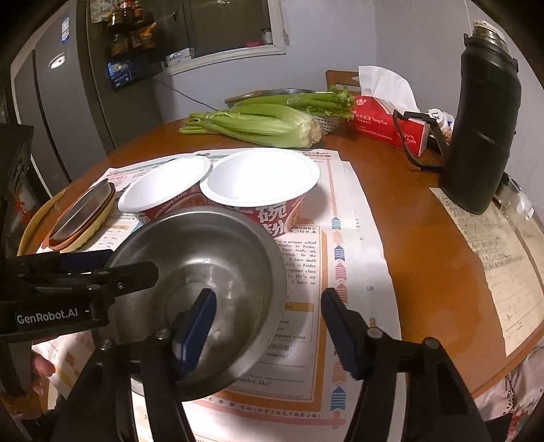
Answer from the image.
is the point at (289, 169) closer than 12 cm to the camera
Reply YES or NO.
NO

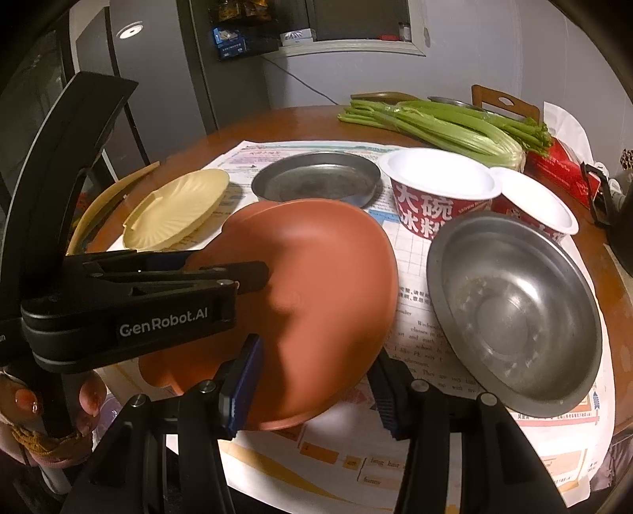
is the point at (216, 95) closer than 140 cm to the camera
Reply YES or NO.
YES

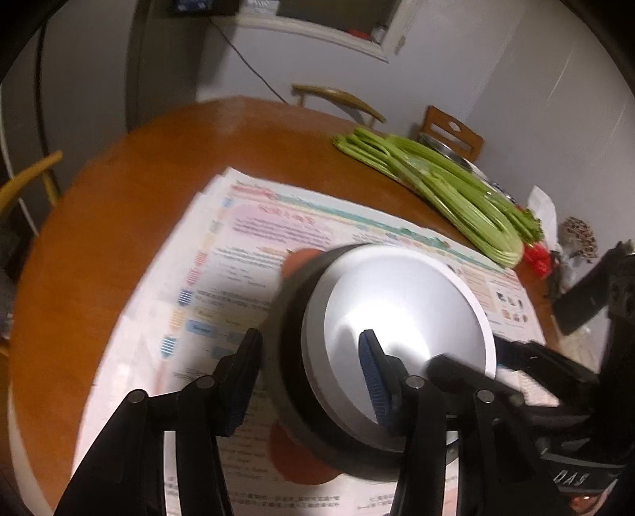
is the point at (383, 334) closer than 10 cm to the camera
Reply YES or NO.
NO

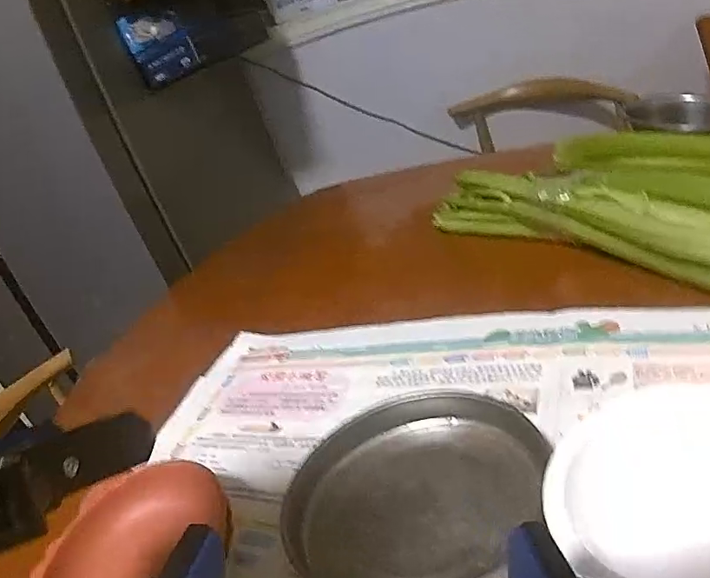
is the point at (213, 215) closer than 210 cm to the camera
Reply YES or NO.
YES

